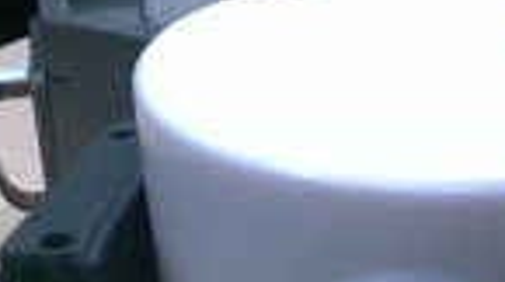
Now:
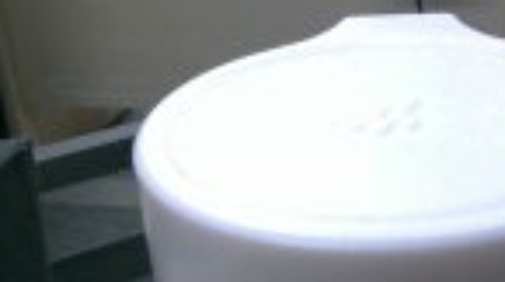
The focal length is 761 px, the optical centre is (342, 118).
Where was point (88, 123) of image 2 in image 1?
hidden
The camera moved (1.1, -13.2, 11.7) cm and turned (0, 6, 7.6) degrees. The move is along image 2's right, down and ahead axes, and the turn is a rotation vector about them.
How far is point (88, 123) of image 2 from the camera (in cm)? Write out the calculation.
Same point in image 1: hidden, so can't triangulate
Estimated depth ~ 202.7 cm
